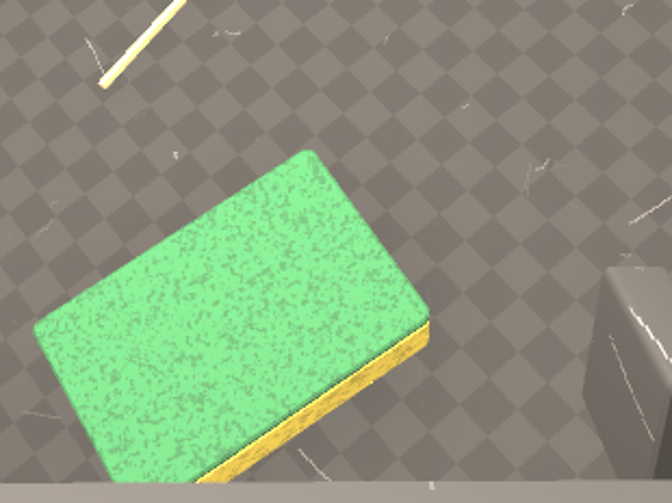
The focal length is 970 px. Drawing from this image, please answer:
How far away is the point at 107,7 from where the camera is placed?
404 millimetres

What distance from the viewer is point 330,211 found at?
32.6 centimetres

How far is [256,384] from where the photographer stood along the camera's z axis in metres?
0.310

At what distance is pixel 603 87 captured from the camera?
14.77 inches

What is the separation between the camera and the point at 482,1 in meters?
0.391

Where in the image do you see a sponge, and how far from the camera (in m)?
[235,330], 0.316 m

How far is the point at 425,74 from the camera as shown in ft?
1.256
